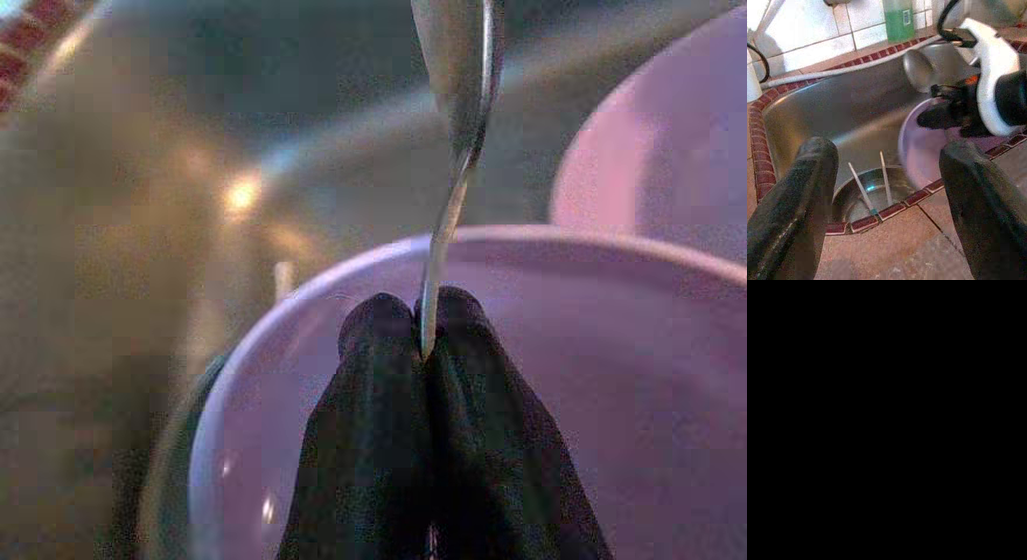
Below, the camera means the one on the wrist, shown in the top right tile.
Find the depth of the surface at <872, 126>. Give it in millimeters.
Approx. 476 mm
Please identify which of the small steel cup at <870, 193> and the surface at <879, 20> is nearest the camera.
The small steel cup at <870, 193>
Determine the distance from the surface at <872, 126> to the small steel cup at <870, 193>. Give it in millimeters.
Approx. 164 mm
